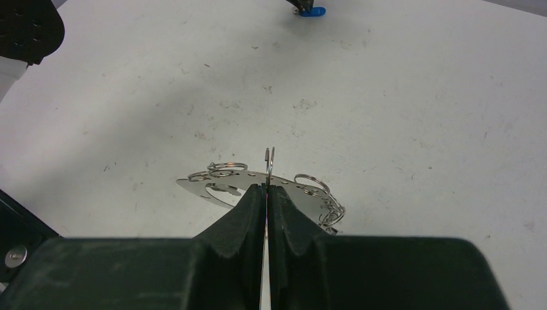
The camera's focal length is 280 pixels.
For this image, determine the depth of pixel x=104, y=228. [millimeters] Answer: 392 millimeters.
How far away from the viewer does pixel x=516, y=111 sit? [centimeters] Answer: 41 centimeters.
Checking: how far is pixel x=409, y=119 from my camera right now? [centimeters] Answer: 42 centimeters.
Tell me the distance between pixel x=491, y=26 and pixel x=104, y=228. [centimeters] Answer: 71 centimeters.
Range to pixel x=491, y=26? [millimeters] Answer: 482 millimeters.
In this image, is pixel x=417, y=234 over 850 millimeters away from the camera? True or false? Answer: False.
